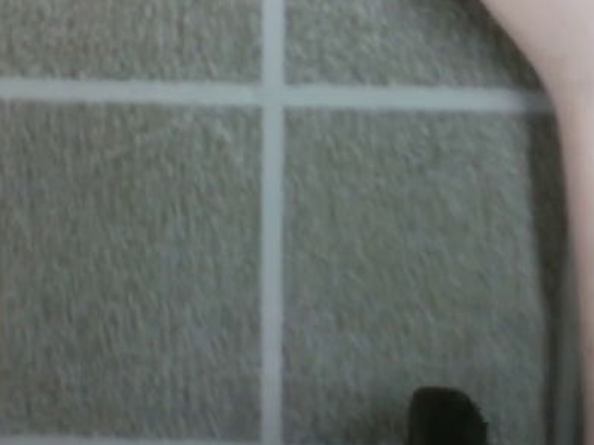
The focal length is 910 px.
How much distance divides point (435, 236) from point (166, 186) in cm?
4.3

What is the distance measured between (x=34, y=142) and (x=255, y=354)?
49mm

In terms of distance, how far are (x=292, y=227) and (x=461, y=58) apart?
3.6 cm

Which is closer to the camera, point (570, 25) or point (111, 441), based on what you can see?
point (570, 25)

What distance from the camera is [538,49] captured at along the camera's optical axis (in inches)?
4.97

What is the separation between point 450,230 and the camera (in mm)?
144

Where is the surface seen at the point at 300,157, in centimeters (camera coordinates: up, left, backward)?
(1.0, 0.0, -14.3)

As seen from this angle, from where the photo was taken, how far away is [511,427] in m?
0.151

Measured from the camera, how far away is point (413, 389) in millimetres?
151

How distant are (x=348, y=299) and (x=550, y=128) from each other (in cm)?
4.1

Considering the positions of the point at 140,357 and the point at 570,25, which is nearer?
the point at 570,25

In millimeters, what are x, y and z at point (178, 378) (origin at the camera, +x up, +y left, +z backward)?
(-26, 20, -152)

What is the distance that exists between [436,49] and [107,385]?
0.076 m

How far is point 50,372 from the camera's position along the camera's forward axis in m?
0.153

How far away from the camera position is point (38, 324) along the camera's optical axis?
0.151 metres

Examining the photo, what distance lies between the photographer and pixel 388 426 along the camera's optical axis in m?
0.152

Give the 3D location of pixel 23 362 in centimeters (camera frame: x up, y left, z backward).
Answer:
(-2.3, 4.6, -15.3)

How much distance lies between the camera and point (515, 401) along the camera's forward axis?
150 millimetres

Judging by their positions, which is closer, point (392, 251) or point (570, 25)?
point (570, 25)

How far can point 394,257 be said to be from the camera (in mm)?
146

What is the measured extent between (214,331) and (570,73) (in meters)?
0.068
